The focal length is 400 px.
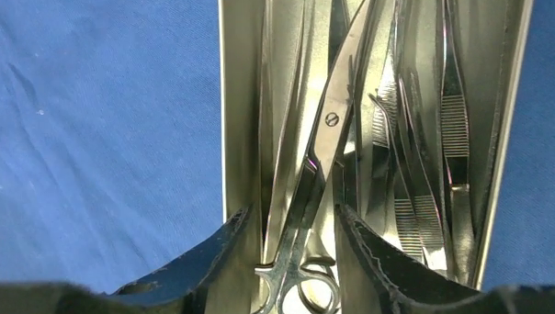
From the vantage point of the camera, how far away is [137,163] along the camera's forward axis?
20.2 cm

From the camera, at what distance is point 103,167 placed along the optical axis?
0.709ft

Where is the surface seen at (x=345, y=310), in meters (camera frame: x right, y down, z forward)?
(0.020, 0.046, 0.116)

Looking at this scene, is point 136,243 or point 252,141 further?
point 136,243

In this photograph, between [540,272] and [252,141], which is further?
[252,141]

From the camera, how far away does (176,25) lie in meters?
0.169

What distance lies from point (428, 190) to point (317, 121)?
46 millimetres

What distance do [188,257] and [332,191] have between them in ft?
0.223

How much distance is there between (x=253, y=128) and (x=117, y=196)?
0.104m

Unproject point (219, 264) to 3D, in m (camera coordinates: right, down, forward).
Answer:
(-0.013, 0.024, 0.088)

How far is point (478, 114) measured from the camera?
0.115m

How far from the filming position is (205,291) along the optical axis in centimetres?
7.1

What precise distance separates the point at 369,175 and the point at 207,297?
8.4cm

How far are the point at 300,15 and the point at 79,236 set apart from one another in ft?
0.628

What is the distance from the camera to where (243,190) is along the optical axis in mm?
152

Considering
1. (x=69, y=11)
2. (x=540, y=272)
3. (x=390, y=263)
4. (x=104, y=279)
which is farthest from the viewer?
(x=104, y=279)

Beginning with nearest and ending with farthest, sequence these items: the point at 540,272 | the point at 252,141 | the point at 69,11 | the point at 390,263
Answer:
1. the point at 390,263
2. the point at 540,272
3. the point at 252,141
4. the point at 69,11

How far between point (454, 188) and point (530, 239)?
2.8cm

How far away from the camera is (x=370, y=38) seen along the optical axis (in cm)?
12.9

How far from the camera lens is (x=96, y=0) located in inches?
7.48

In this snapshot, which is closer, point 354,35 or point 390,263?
point 390,263

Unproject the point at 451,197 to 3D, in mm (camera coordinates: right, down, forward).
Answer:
(55, 13, 123)

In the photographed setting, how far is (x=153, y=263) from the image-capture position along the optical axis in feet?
0.701
